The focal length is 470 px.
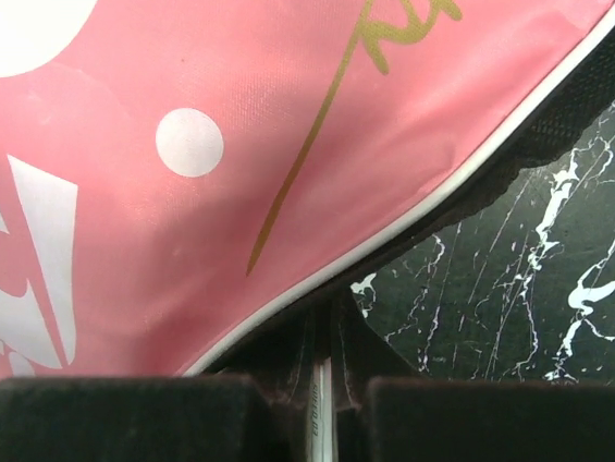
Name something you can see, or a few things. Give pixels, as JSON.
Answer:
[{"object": "pink bag", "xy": [195, 132]}]

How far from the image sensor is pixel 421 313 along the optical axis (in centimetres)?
26.8

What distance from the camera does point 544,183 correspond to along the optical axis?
220 mm

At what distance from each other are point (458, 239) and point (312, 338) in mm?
163

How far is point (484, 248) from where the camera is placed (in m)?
0.242

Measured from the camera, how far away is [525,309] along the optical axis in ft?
0.837

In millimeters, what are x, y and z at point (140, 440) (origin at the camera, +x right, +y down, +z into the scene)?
(-11, 14, 31)

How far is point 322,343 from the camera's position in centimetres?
9.6

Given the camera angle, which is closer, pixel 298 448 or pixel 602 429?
pixel 602 429

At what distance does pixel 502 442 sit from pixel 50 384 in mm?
32

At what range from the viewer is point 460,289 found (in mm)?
256

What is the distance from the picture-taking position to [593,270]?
0.775 ft

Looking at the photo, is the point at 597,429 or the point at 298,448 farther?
the point at 298,448

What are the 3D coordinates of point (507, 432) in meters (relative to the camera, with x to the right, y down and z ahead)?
(0.013, 0.013, 0.030)

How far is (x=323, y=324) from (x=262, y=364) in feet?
0.082

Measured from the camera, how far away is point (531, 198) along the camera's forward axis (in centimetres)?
22.5
